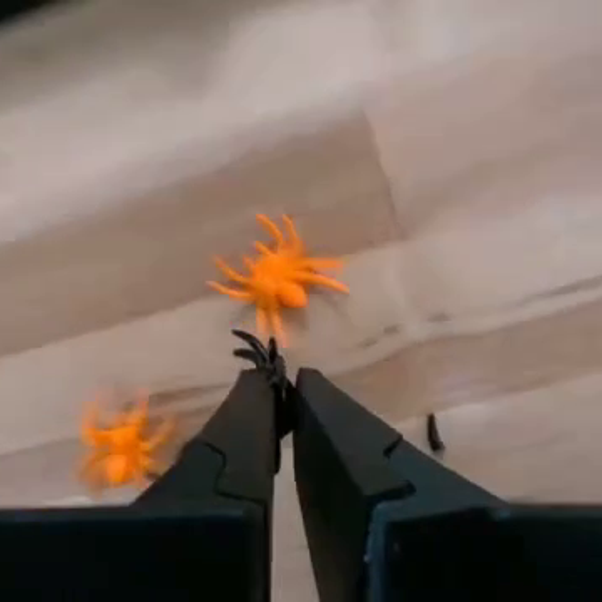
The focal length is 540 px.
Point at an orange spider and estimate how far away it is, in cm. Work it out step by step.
Location: (119, 465)
Edges: (89, 446), (167, 436)
Size in pixels = √((167 - 89)² + (446 - 436)²) = 79 px
Actual size ≈ 2.2 cm
Depth = focal length · actual size / size in pixels = 540 · 2.2 / 79 = 15.0 cm
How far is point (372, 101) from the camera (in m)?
0.139
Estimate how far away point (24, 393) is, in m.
0.156
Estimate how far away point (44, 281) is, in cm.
15.6
